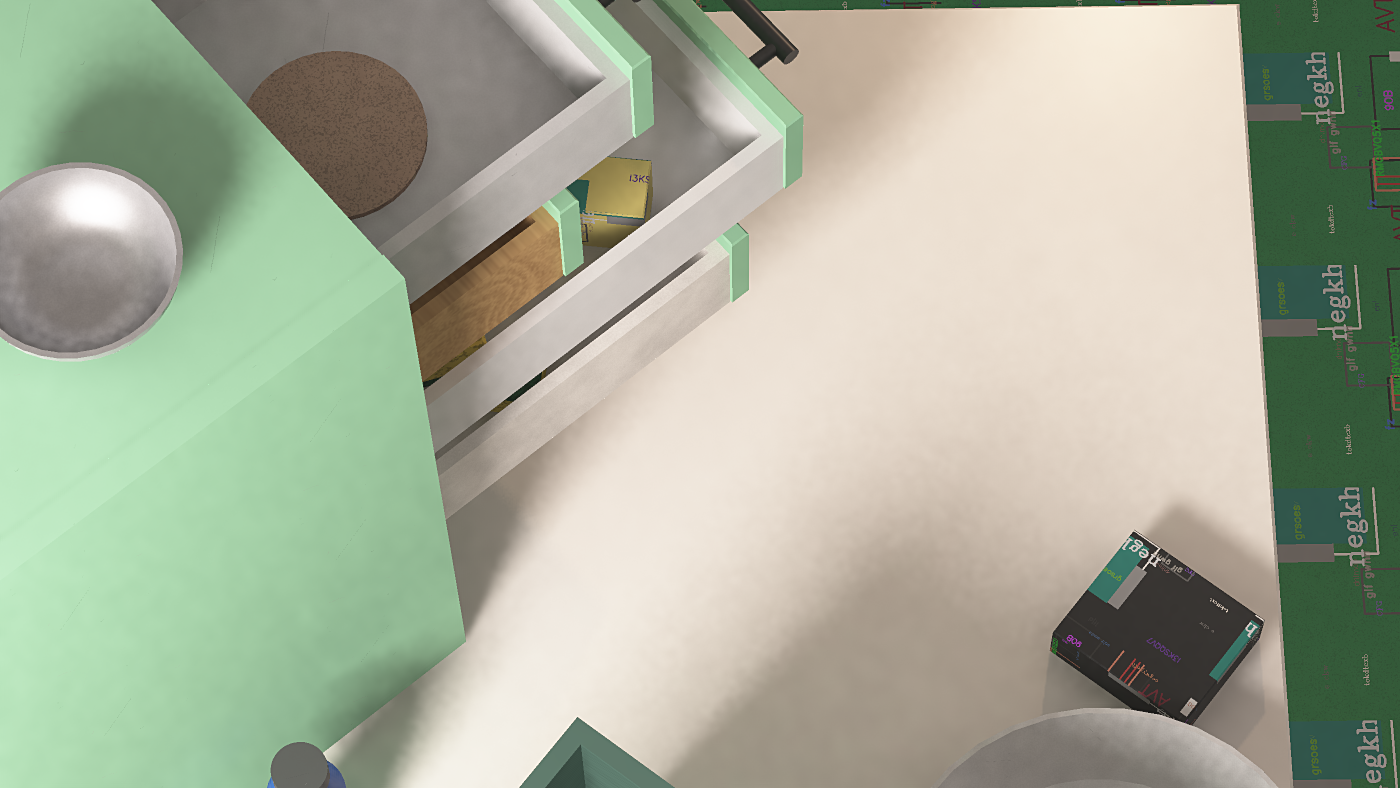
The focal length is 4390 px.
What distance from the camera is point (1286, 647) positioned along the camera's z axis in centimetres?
333.2

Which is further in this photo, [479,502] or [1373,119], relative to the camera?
[1373,119]

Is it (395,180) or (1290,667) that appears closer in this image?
(395,180)

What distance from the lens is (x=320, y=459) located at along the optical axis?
2125 mm

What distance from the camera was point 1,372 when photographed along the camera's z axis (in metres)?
2.02

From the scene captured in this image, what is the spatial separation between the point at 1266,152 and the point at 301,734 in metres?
1.35

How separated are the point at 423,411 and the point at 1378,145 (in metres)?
1.51

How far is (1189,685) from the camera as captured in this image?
2416mm

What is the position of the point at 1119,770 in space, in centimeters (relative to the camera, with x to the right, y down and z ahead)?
(23.1, 20.7, 241.7)

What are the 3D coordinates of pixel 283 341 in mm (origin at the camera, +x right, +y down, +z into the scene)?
(-192, -24, 2022)

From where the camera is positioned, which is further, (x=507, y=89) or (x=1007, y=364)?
(x=1007, y=364)

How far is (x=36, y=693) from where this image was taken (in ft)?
6.89

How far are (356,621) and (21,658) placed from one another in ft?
0.98

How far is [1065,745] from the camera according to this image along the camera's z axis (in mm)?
2406

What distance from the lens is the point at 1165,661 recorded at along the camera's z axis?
2.42 metres

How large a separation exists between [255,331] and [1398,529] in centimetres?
154.3

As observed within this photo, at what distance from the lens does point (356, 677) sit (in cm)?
238.5
